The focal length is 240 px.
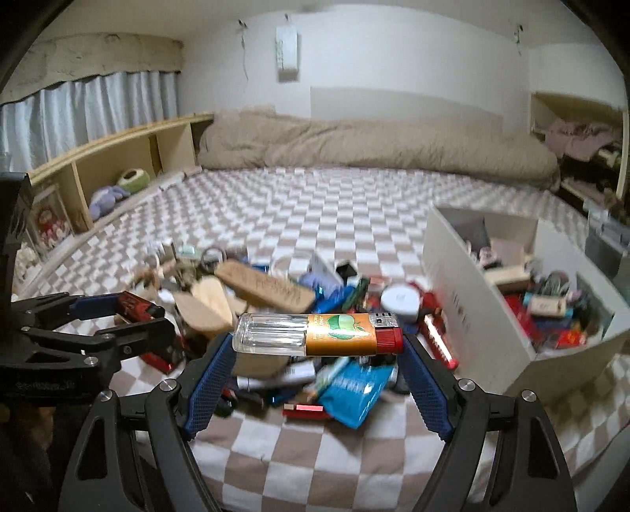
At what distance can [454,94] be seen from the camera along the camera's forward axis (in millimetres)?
921

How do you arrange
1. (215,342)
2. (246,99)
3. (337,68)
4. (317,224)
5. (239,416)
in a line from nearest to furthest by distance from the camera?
(215,342), (239,416), (317,224), (337,68), (246,99)

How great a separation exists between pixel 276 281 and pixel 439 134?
1.03 m

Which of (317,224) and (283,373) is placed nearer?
(283,373)

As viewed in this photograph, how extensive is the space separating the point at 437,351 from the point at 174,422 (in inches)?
10.74

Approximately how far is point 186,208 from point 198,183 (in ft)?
0.91

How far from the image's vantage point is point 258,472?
157mm

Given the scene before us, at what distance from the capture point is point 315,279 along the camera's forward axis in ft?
1.19

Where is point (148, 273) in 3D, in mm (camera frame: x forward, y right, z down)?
(339, -285, 4)

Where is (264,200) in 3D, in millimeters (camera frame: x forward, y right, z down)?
(700, -161, -212)

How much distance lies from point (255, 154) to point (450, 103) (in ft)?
3.60

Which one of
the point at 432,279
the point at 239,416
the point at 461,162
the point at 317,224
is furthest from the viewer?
the point at 461,162

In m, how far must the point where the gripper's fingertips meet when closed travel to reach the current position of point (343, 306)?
0.18

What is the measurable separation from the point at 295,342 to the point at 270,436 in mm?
150

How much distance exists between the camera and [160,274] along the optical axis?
1.179ft

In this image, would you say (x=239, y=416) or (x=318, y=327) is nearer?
(x=318, y=327)

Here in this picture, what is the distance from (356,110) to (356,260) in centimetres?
109.3

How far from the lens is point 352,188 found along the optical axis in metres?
0.75

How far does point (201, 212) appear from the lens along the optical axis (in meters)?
0.65

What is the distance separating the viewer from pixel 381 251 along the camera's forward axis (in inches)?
17.77

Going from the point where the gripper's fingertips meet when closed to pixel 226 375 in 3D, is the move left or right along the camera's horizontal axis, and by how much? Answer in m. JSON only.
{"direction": "left", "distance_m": 0.042}

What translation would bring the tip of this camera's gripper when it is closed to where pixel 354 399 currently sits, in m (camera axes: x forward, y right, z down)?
(0.056, 0.030, 0.073)

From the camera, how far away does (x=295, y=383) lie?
0.705 ft

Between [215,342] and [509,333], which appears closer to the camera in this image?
[215,342]

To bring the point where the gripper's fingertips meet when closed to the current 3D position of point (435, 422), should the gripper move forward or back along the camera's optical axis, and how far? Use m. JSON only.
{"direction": "back", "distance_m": 0.064}

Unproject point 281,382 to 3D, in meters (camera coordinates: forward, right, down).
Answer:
(0.213, -0.034, 0.106)

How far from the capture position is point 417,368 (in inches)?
3.44
